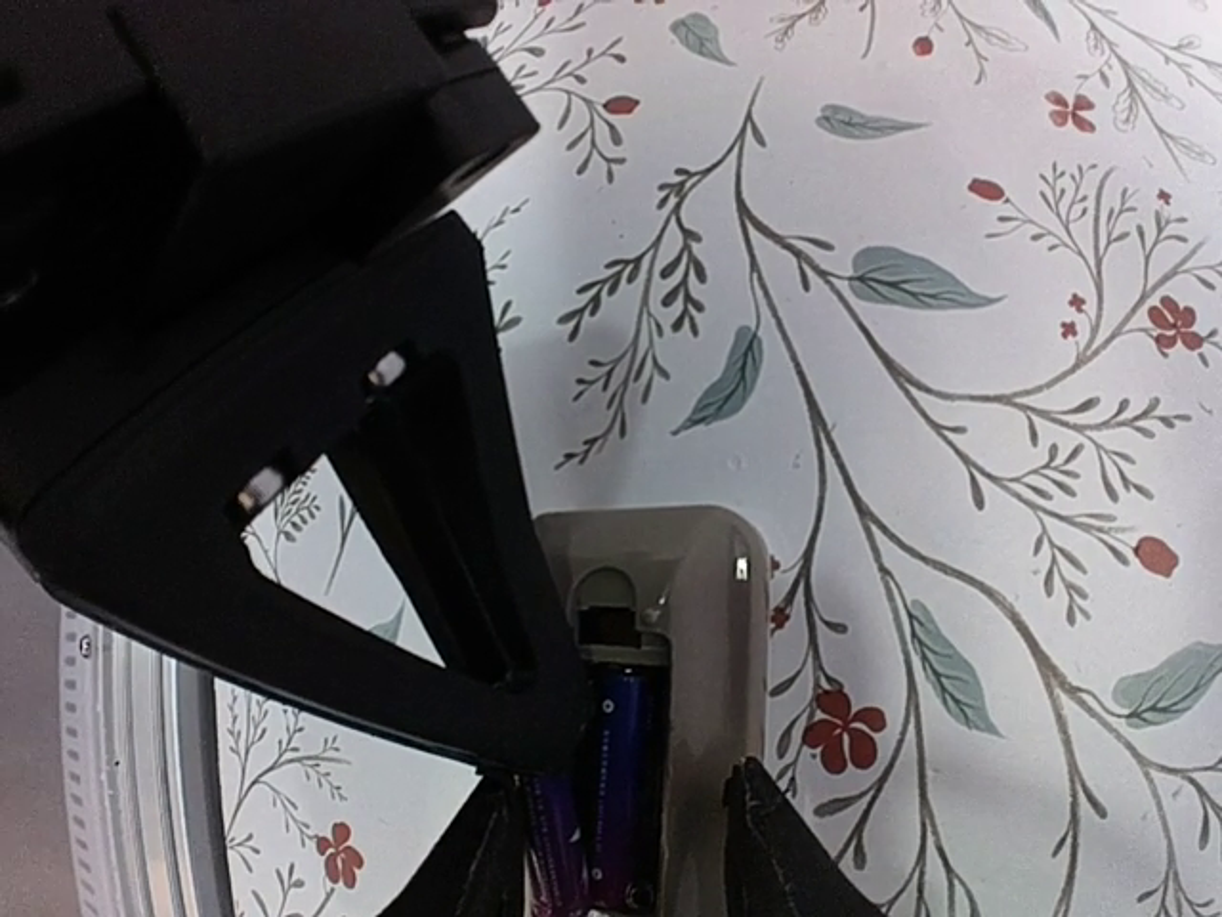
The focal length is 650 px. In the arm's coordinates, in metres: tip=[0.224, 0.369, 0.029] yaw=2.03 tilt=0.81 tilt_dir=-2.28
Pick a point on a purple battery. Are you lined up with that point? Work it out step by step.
Purple battery: pixel (558, 858)
Where the gripper would land if lowered vertically: (632, 782)
Offset right in the picture ≈ -0.011 m
Offset up in the picture ≈ -0.013 m
Picture right, in the arm's axes = (cos(yaw), sin(yaw)) = (cos(2.03), sin(2.03)) = (-0.443, 0.896)
Picture up, in the arm's axes = (-sin(yaw), cos(yaw)) = (-0.896, -0.443)
Move = offset right · picture right + offset up · picture up = -0.011 · (-0.443, 0.896) + (-0.013) · (-0.896, -0.443) = (0.017, -0.004) m
New position = tip + move = (0.224, 0.369) + (0.017, -0.004) = (0.241, 0.365) m
Distance to move = √(0.017² + (-0.004)²) = 0.017 m
Lined up (within 0.02 m)? 0.017 < 0.02, so yes
